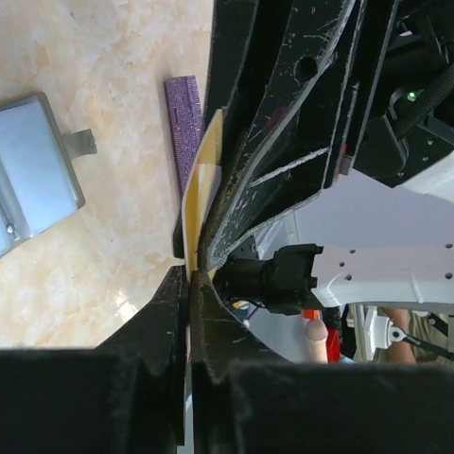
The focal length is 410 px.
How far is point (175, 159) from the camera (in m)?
0.508
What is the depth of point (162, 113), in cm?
48.3
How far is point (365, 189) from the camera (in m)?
0.765
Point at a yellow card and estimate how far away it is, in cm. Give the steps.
Position in the image: (206, 170)
Edge pixels: (185, 251), (221, 111)
Span in the image = sqrt((221 - 185)**2 + (251 - 111)**2) = 145 px
Physical span ~ 5.3 cm
Depth = focal length * physical span / span in the image = 410 * 5.3 / 145 = 15.0 cm
